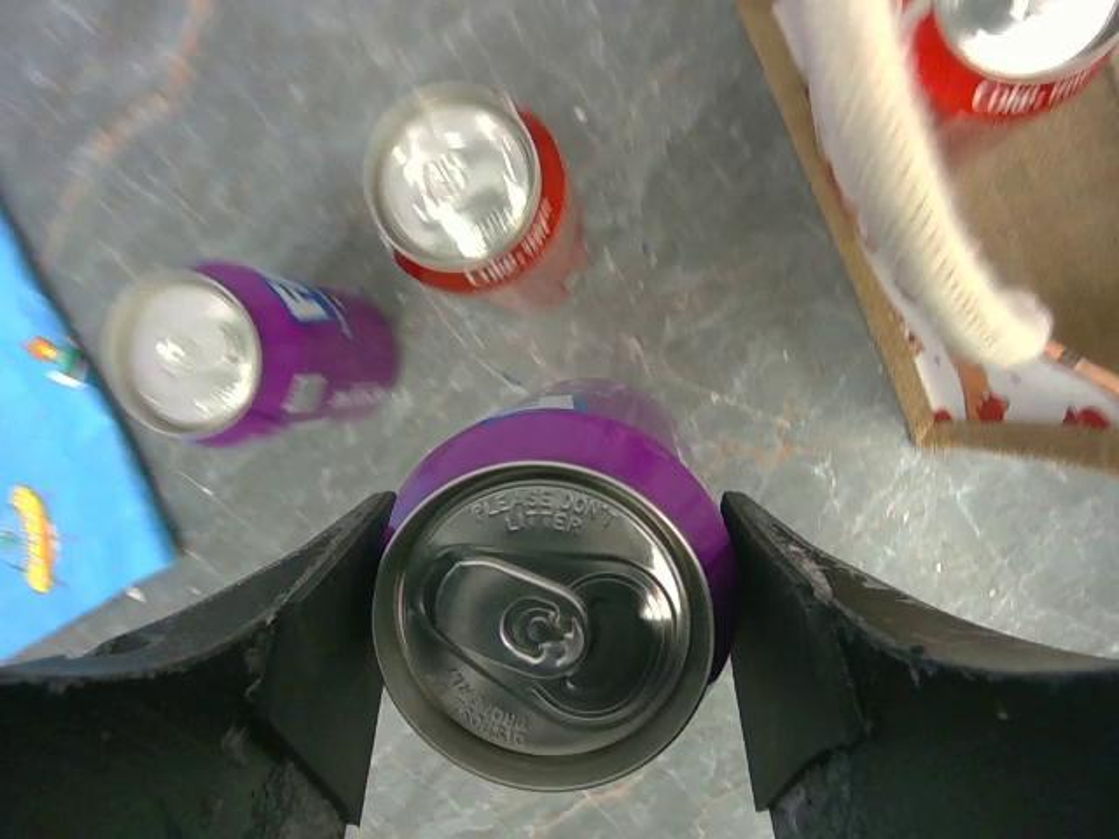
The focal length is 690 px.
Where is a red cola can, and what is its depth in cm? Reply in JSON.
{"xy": [467, 184], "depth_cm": 20.5}
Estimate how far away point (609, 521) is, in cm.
10.4
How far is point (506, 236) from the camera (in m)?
0.206
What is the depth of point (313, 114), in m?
0.325
